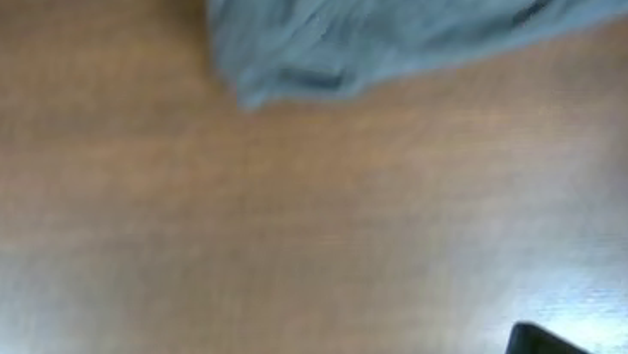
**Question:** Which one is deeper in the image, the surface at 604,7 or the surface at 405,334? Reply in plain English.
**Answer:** the surface at 405,334

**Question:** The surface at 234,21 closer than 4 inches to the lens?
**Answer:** No

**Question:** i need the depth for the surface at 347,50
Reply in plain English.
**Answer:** That's 8.4 inches.

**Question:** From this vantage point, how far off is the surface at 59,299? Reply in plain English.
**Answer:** The surface at 59,299 sits about 10.7 inches away.

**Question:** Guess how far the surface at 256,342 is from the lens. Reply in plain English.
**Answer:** 11.1 inches.

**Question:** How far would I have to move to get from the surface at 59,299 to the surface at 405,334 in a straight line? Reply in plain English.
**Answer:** Just about 6.9 inches.

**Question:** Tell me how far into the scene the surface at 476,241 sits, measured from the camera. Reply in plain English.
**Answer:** Somewhere near 11.0 inches.

